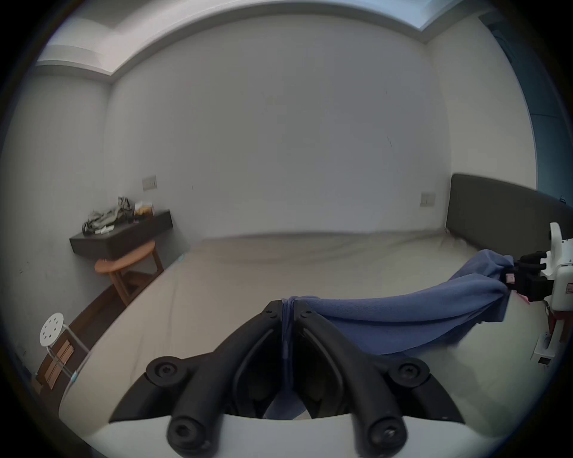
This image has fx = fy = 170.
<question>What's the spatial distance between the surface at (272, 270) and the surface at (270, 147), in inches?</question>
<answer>They're about 29 inches apart.</answer>
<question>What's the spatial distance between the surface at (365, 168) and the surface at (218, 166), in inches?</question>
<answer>They're about 38 inches apart.</answer>
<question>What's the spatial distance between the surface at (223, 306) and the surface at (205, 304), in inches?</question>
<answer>They're about 3 inches apart.</answer>
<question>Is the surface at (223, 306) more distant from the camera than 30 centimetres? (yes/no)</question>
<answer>Yes</answer>
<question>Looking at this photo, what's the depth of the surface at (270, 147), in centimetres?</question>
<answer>Estimated at 97 centimetres.</answer>
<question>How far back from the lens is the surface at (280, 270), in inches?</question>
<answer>It's roughly 29 inches from the lens.</answer>
